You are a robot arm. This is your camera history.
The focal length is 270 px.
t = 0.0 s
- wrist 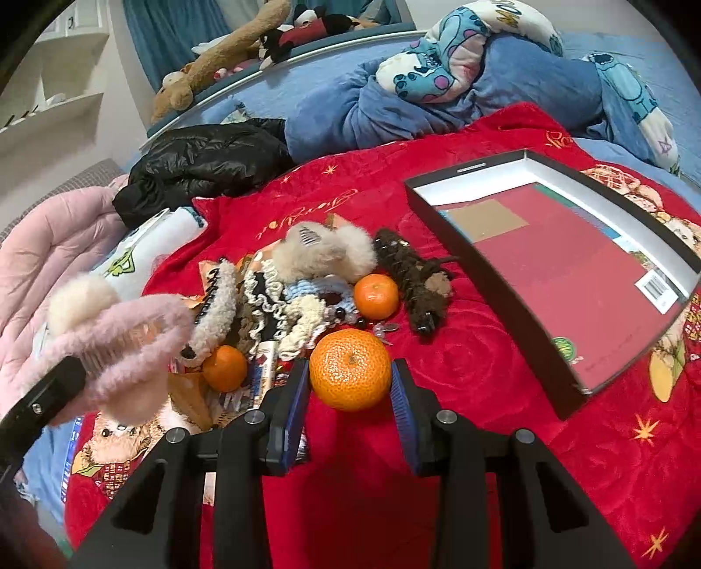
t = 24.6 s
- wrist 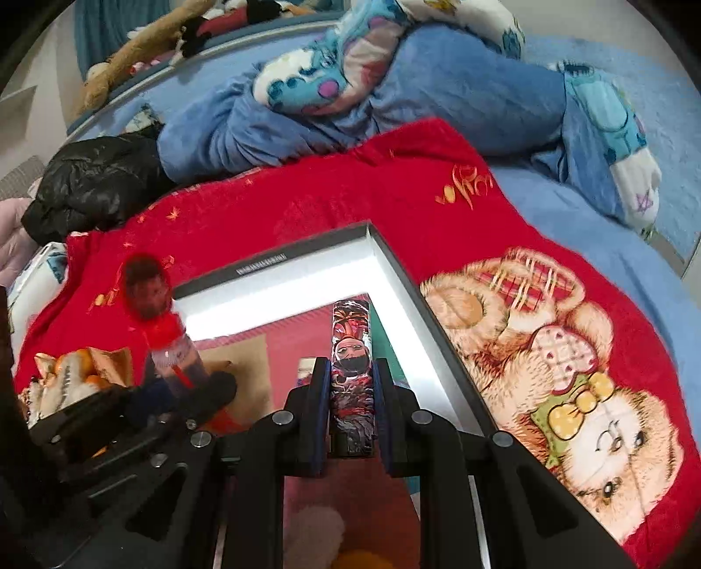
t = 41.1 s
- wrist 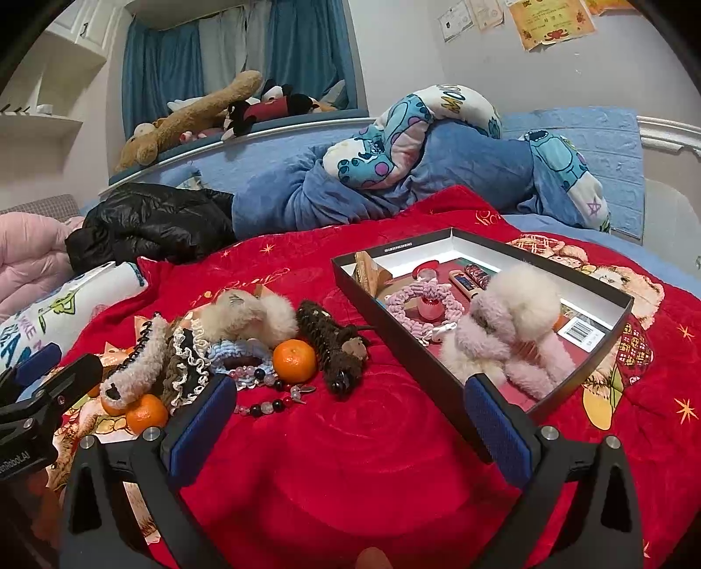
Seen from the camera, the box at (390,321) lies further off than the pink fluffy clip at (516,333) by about 6 cm.
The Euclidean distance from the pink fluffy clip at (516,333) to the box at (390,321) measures 10 cm.
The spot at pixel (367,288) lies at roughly 30 cm from the camera.
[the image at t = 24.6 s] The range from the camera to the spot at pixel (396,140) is 39 cm.
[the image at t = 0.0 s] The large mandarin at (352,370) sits 11 cm from the camera.
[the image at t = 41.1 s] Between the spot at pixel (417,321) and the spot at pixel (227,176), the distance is 125 cm.
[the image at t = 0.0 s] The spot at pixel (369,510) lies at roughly 11 cm from the camera.
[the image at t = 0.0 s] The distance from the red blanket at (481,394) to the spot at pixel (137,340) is 20 cm.
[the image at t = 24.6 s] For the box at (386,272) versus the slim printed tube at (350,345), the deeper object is the box.
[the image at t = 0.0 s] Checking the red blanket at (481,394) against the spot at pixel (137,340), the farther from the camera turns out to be the red blanket at (481,394).
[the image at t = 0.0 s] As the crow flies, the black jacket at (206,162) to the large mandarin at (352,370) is 76 cm.
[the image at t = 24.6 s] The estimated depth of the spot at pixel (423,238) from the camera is 25 cm.
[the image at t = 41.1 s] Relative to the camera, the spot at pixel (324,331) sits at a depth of 24 cm.
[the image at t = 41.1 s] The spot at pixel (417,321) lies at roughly 23 cm from the camera.
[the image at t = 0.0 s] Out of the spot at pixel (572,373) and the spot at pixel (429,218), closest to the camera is the spot at pixel (572,373).
